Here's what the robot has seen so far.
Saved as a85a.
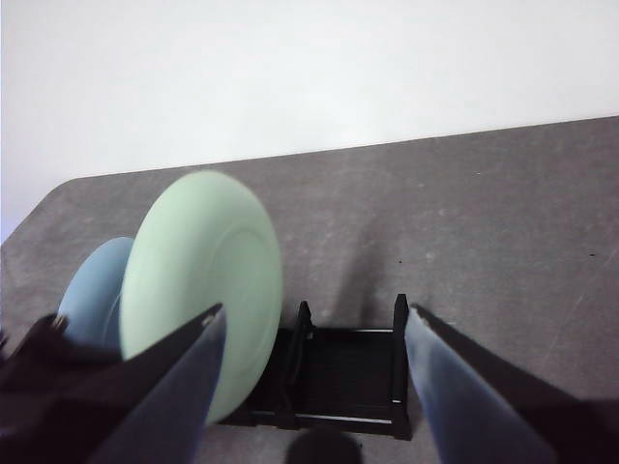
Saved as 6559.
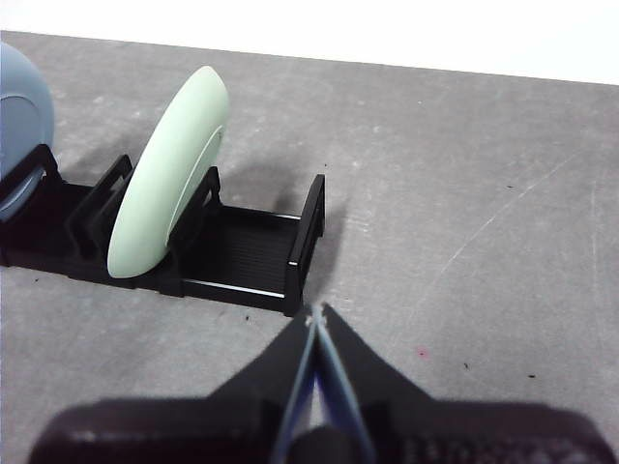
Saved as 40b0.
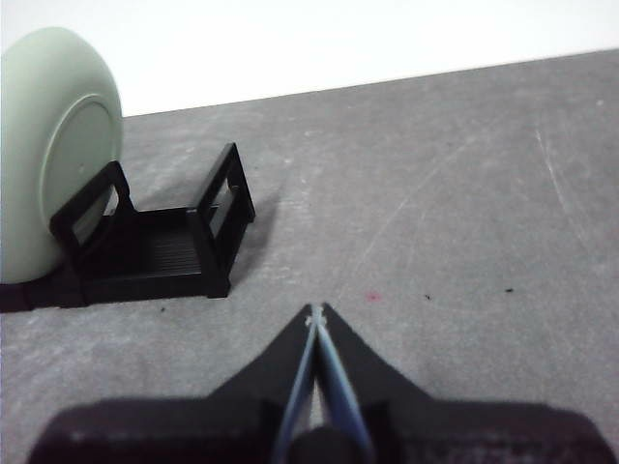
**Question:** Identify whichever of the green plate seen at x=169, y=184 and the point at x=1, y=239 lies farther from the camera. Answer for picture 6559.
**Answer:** point at x=1, y=239

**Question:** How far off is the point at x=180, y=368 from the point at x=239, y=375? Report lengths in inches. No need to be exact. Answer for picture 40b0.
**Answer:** 9

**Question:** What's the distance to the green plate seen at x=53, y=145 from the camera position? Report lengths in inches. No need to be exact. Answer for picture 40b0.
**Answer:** 12

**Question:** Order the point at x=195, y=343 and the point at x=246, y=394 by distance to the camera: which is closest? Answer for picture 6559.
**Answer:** point at x=246, y=394

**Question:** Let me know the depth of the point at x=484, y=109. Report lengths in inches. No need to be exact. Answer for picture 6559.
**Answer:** 26

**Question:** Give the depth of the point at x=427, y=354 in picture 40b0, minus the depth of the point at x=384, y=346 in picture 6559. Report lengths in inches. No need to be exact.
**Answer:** -5

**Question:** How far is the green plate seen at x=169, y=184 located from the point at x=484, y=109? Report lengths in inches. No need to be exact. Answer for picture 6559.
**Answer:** 20

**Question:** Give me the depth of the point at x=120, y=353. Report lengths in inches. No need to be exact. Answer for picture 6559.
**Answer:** 15

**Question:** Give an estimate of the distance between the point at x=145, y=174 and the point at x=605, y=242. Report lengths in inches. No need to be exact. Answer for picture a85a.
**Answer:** 33

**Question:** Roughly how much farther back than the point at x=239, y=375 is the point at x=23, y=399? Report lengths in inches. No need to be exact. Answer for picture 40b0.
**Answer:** 8

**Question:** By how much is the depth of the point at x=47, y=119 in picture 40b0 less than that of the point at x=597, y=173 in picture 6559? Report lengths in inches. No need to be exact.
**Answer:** 10

